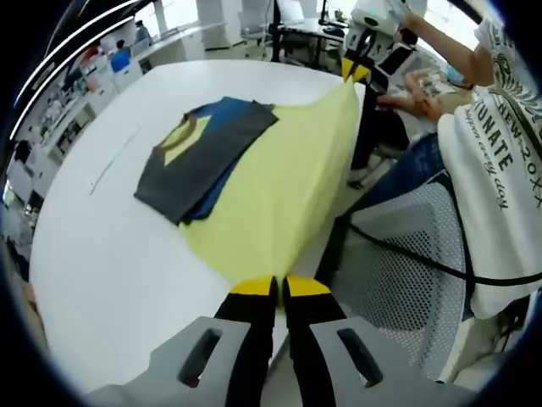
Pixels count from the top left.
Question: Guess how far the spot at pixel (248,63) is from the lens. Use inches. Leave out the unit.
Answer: 21.5

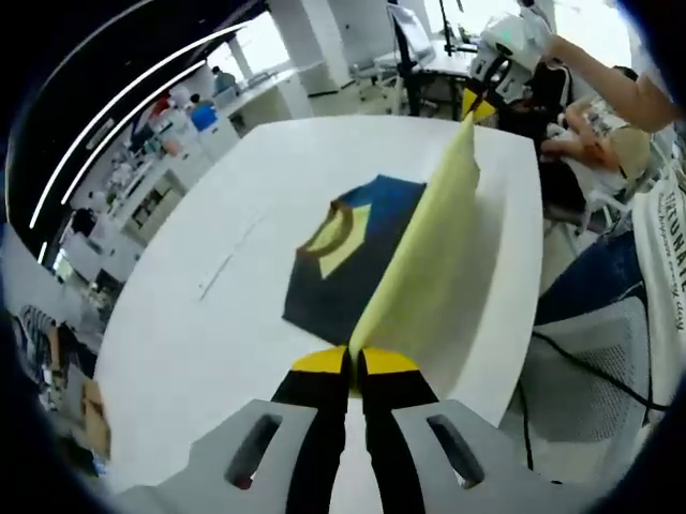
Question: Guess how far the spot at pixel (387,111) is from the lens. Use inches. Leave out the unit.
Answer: 90.7

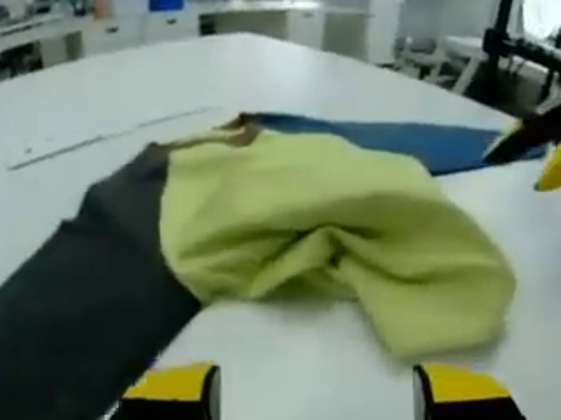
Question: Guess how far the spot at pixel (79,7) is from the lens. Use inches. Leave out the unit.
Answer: 167.4

